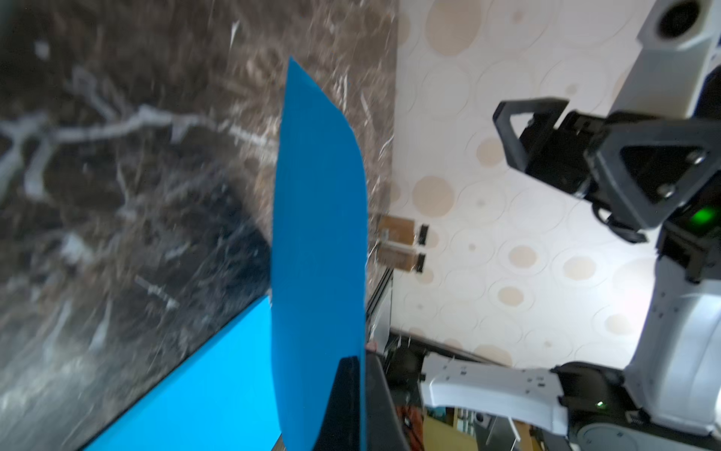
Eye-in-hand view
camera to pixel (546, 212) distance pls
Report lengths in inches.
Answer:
21.9 in.
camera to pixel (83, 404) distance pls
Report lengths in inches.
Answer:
5.0 in.
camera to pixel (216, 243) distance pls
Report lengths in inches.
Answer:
7.3 in.
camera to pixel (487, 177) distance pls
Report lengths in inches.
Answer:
22.6 in.
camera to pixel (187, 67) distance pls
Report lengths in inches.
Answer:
5.8 in.
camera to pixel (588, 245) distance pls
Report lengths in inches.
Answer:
21.6 in.
